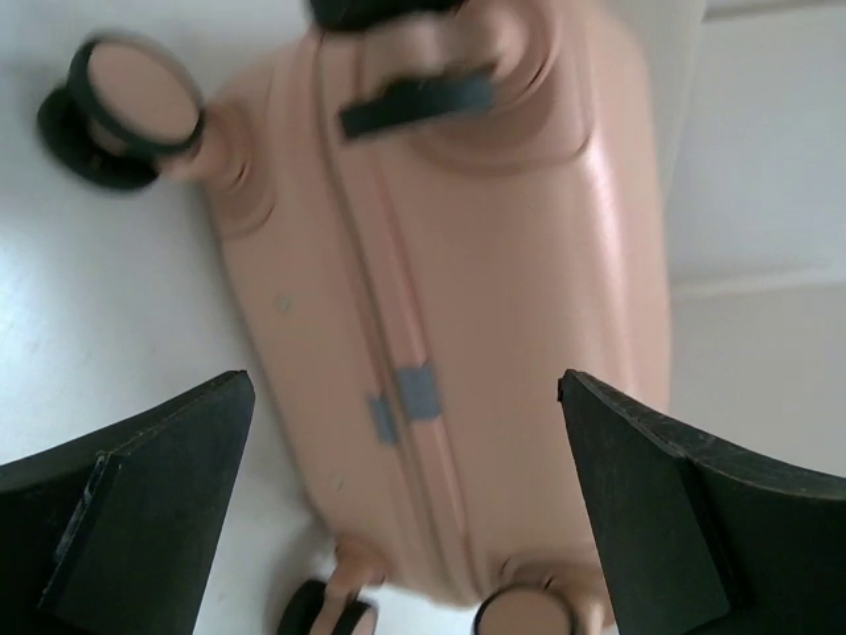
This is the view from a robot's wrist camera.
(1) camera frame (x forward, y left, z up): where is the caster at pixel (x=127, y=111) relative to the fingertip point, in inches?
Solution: [3.0, 4.9, 4.3]
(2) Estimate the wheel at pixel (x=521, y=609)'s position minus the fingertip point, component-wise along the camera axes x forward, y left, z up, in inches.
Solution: [6.1, -2.6, -6.1]
